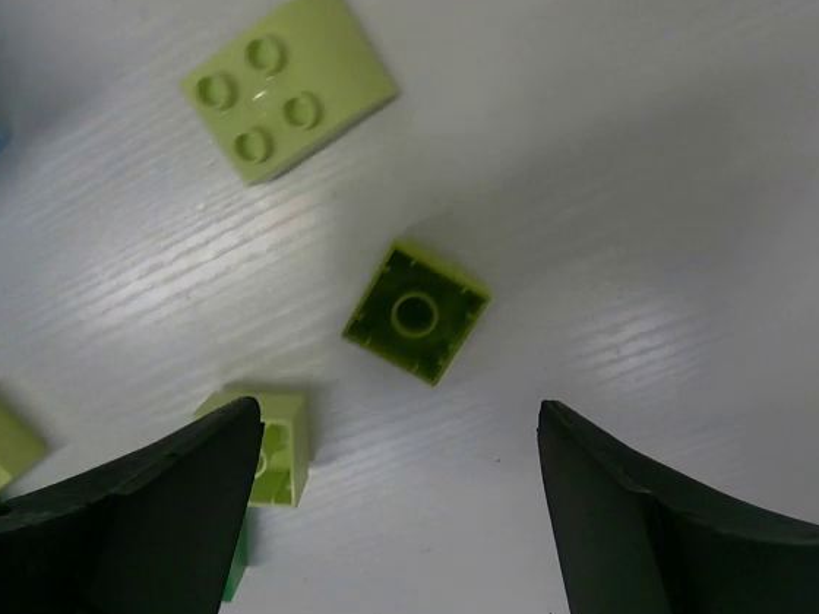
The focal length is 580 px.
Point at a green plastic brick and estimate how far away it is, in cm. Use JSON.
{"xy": [421, 306], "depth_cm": 16.7}
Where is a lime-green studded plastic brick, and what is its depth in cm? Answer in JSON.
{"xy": [300, 76], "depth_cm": 14.6}
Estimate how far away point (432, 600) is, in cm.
21.9
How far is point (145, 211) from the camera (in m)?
0.177
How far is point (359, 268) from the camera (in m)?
0.180
